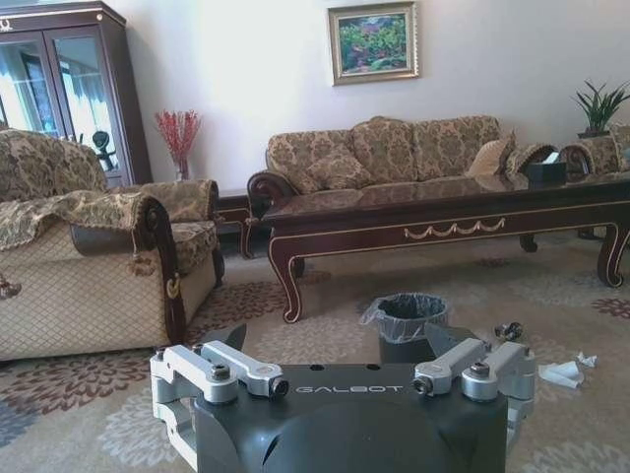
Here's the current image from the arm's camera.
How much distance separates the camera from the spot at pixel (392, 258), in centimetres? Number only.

267.3

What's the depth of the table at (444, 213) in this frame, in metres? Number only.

1.709

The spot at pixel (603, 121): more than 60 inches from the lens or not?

Yes.

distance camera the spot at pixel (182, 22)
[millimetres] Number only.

3386

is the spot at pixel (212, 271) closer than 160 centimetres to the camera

No.

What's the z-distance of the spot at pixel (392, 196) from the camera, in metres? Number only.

1.882

